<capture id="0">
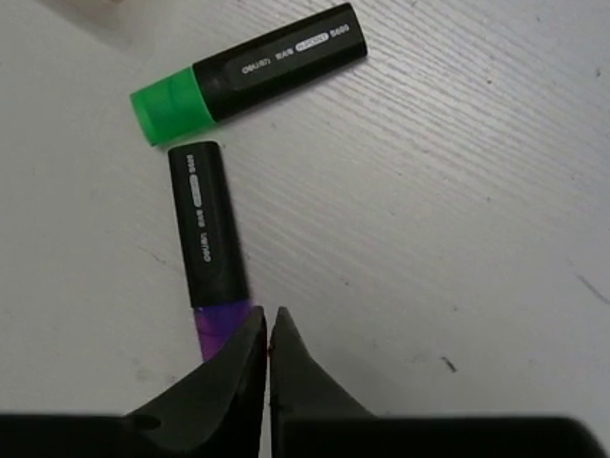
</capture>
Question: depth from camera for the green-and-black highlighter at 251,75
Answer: Somewhere near 242 mm.

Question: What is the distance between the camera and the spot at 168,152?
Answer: 256 mm.

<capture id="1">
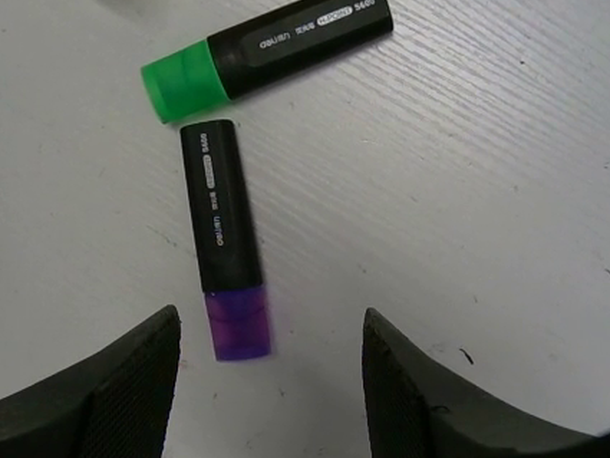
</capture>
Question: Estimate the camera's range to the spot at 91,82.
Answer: About 257 mm from the camera.

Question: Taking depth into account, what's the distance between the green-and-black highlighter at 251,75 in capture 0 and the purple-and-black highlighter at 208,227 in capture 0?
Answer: roughly 68 mm

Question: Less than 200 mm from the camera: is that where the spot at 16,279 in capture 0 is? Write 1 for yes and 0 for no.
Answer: 0

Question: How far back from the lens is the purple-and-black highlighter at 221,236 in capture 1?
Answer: It's roughly 241 mm from the lens.

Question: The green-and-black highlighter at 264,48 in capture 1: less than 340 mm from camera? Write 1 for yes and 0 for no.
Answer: 1

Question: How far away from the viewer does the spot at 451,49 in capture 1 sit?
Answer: The camera is 232 mm from the spot at 451,49 in capture 1.

